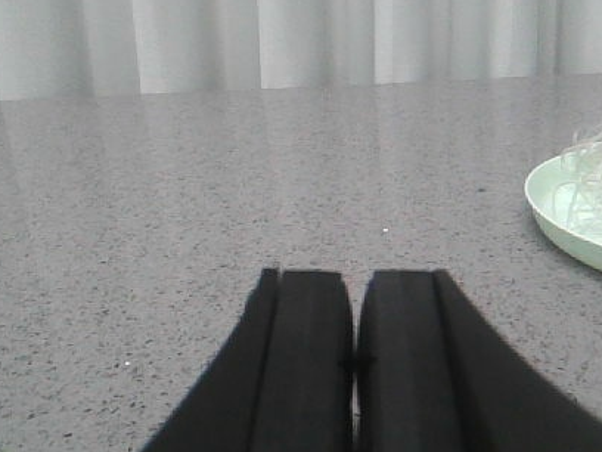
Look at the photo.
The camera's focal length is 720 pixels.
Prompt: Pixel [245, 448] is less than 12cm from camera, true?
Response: yep

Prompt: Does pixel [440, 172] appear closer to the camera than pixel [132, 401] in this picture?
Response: nope

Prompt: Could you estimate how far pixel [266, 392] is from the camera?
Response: 9cm from the camera.

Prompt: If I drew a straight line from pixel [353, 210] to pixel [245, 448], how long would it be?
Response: My estimate is 38cm.

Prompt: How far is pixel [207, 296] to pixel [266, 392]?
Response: Close to 29cm.

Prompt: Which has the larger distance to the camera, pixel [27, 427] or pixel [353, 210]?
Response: Pixel [353, 210] is further away.

